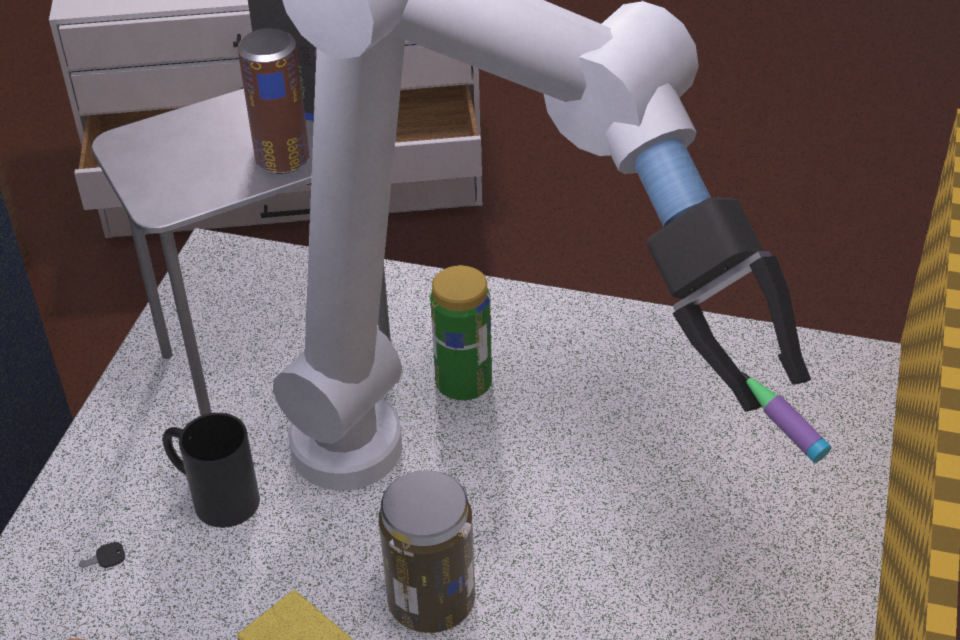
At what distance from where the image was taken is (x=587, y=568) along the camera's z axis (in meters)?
1.439

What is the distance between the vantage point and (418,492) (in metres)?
1.324

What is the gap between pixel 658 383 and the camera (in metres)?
1.619

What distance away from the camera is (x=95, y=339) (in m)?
2.899

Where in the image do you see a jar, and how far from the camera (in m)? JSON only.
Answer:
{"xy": [427, 551], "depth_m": 1.299}

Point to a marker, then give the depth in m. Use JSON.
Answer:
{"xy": [790, 421], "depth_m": 1.110}

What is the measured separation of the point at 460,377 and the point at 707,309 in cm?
143.2

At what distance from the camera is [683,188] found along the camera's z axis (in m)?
1.151

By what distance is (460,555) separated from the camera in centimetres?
132.3

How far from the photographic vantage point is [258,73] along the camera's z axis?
1.329 meters

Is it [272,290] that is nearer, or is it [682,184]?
[682,184]

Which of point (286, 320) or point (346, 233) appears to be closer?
point (346, 233)

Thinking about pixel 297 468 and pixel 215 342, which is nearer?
pixel 297 468

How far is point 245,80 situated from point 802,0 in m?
2.685

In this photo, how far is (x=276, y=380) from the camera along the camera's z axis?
1.458 meters

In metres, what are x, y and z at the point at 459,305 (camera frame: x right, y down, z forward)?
(-0.021, -0.015, 1.505)

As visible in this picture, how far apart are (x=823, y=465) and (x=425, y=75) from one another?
1599 mm

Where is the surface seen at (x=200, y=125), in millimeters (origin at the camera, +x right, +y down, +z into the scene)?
(-280, -195, 1472)

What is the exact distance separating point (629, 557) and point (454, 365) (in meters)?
0.280
